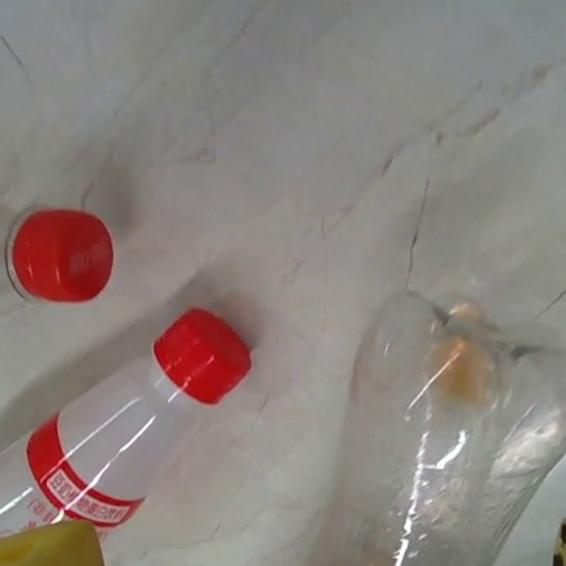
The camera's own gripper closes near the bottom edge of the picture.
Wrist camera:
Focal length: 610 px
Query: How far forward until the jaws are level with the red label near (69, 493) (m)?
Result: 0.086 m
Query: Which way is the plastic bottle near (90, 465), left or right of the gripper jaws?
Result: Left
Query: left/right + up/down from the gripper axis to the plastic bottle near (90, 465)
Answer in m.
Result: 0.076 m to the left, 0.059 m down
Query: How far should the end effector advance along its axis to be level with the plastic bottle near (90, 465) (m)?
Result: 0.090 m
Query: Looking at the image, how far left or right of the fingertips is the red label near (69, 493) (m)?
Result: 0.083 m to the left
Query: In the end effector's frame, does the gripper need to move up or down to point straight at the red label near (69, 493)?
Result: Down
